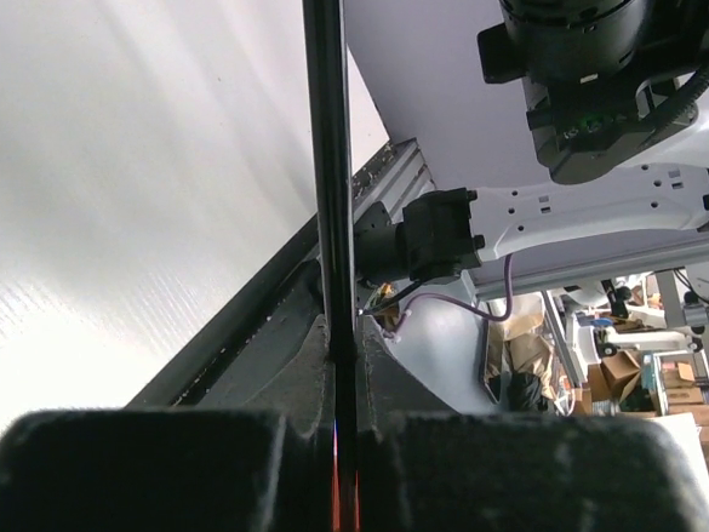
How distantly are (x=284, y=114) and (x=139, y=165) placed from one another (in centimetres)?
19.9

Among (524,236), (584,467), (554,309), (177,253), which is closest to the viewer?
(584,467)

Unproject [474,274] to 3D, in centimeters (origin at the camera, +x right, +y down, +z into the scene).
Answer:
(21.6, 1.5, 85.3)

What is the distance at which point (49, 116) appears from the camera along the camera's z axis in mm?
294

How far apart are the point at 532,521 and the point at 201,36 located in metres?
0.47

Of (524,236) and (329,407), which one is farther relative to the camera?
(524,236)

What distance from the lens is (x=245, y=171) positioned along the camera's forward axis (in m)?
0.43

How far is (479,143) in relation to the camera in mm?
749

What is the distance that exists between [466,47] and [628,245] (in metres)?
0.39

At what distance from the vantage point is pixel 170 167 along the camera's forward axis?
1.187ft

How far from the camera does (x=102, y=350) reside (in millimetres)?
291

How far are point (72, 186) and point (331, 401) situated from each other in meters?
0.28

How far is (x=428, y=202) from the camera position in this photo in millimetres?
466

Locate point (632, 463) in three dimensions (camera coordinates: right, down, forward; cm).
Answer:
(1.9, 1.4, 3.2)

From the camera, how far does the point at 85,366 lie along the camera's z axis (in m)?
0.28

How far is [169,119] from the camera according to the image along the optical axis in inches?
14.60

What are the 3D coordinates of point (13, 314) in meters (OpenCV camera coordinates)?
(-0.186, 0.026, 0.255)

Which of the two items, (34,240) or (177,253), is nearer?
(34,240)

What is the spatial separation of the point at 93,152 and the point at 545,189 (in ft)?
1.21

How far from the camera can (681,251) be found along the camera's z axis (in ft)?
2.23

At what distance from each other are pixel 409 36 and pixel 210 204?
47.0cm

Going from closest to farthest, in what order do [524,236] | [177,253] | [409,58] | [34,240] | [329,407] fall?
[329,407]
[34,240]
[177,253]
[524,236]
[409,58]

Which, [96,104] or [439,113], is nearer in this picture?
[96,104]
